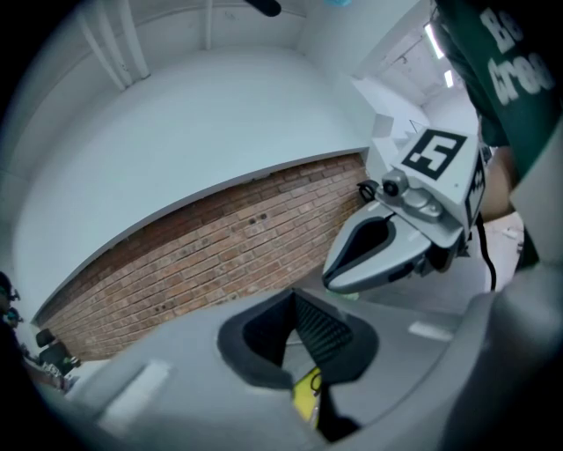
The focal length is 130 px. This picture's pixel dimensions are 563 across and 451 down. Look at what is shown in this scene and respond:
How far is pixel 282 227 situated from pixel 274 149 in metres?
0.46

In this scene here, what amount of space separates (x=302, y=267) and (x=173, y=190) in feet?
2.73

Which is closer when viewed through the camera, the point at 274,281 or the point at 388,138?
the point at 274,281

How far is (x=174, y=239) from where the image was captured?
24.13 inches

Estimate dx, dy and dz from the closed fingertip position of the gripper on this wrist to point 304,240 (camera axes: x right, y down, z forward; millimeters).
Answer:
(108, 58, 730)

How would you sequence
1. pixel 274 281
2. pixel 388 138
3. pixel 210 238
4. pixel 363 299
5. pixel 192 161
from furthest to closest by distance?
pixel 388 138, pixel 274 281, pixel 210 238, pixel 192 161, pixel 363 299

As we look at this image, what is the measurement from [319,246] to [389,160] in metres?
0.97

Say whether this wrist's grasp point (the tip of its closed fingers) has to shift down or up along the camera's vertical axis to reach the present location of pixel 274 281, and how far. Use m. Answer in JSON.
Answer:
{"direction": "down", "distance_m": 0.295}

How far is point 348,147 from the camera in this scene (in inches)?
34.25

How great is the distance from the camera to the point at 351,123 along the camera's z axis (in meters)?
0.93

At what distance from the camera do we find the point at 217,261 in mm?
678

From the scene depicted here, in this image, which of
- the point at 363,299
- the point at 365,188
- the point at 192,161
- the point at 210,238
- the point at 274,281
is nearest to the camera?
the point at 363,299

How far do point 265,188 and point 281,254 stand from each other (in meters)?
0.41

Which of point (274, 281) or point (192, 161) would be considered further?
point (274, 281)

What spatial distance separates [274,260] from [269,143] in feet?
2.23

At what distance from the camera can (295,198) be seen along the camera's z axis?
0.85 m

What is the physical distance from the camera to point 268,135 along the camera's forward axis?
0.68 m

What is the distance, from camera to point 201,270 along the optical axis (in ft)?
2.11

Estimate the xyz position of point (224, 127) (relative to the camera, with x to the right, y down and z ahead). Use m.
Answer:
(-0.345, -0.536, 0.604)

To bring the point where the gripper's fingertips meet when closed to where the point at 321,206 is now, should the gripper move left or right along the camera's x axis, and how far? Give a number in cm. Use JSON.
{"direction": "right", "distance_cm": 23.3}

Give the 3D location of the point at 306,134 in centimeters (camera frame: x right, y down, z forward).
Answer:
(12.7, -57.6, 75.8)

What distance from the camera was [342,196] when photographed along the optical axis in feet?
3.17

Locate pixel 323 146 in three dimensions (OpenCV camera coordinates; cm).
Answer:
(24.0, -50.7, 78.9)

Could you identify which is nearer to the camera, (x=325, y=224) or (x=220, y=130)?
(x=220, y=130)

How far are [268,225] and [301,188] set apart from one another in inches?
13.03

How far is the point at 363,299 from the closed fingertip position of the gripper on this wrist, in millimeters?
456

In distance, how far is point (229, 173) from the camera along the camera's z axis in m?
0.60
